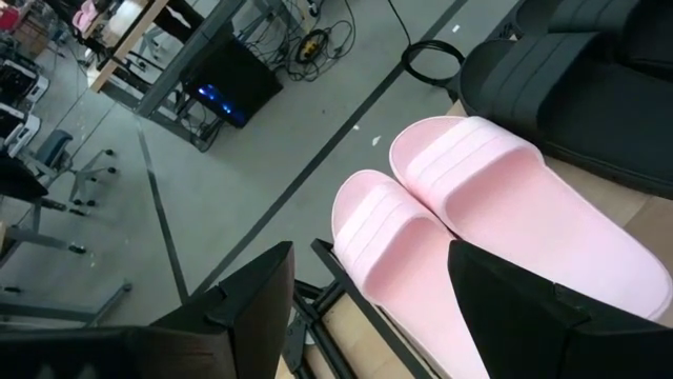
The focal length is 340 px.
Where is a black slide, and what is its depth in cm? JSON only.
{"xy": [543, 84], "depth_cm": 27.6}
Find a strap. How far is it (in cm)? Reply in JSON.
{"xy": [522, 80], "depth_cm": 29.1}
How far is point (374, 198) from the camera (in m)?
0.334
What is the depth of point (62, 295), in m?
2.927
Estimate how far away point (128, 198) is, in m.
3.008
